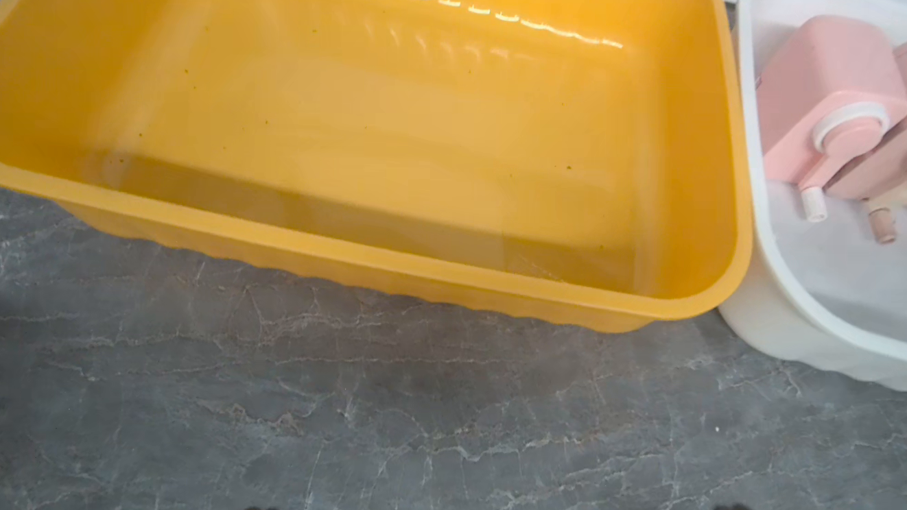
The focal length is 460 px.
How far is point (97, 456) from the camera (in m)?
0.203
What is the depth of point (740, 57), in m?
0.264
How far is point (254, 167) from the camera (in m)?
0.266
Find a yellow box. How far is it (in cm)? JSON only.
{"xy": [320, 65], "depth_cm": 30.2}
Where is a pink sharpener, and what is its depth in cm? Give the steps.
Location: (832, 96)
Edges: (767, 64), (873, 147)
Size in the image = sqrt((873 - 767)^2 + (147 - 64)^2) = 135 px
Real size ≈ 8.0 cm
Depth = focal length * real size / size in the image = 460 * 8.0 / 135 = 27.3 cm
